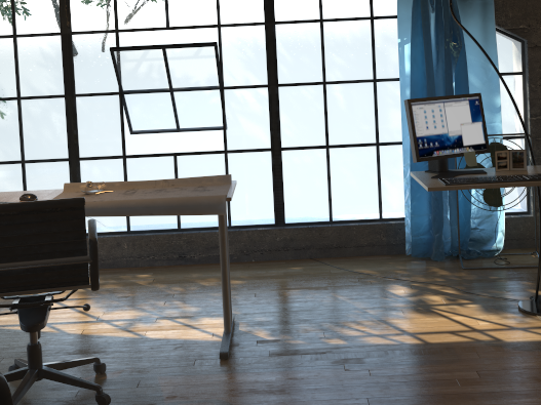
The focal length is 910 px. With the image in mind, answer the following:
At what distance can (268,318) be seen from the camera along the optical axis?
4826 millimetres

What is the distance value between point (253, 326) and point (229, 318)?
9.4 inches

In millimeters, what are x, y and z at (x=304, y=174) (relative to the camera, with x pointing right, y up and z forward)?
(642, 532, 17214)

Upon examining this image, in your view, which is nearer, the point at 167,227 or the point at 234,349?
the point at 234,349

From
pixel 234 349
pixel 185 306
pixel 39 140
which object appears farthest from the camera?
pixel 39 140

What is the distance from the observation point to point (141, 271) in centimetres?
601

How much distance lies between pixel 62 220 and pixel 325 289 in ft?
6.91

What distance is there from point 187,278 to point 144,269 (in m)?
0.44

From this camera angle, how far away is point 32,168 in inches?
803

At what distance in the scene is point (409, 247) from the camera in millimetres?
5956

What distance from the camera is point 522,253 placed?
5.91 meters

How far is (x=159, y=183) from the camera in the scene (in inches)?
181

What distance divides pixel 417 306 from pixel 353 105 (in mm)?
12712

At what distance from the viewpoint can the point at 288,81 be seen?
18284 mm

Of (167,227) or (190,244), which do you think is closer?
(190,244)

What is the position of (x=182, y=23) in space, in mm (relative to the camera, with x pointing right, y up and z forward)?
(-1935, 3924, 19547)

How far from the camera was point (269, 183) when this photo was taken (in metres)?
17.5

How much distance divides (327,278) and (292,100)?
12.7 meters

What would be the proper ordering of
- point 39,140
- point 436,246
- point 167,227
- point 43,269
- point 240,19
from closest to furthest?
point 43,269 < point 436,246 < point 240,19 < point 39,140 < point 167,227

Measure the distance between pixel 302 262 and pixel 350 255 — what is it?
0.34 meters

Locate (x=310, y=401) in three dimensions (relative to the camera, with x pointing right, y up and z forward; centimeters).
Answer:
(16, -78, 369)

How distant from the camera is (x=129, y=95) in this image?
1963 cm
